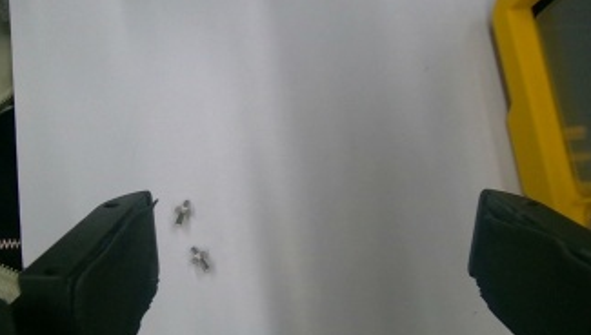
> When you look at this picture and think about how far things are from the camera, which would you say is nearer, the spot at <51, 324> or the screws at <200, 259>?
the spot at <51, 324>
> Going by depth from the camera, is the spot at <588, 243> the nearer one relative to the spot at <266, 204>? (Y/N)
Y
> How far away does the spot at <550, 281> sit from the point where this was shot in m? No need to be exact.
about 0.07 metres
